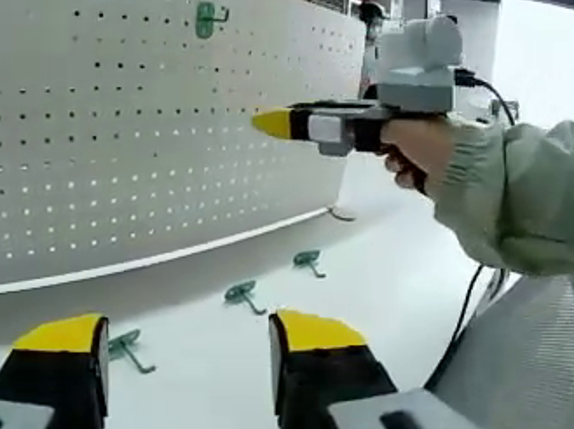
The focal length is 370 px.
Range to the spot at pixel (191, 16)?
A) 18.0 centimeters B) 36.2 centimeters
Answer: B
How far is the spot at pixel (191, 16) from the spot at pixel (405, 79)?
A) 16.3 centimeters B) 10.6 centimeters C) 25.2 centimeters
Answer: C
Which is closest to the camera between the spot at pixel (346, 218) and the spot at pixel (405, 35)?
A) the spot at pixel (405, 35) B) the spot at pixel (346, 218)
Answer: A
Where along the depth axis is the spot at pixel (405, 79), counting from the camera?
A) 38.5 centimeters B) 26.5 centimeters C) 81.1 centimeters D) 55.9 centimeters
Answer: B
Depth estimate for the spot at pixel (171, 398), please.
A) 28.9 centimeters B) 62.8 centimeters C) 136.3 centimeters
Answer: A
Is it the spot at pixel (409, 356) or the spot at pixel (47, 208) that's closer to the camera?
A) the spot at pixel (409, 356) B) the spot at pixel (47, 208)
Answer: B
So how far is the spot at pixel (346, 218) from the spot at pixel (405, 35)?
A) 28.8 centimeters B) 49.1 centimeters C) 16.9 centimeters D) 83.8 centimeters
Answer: B
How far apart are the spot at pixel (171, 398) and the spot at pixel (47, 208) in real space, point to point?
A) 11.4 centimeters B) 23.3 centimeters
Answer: B
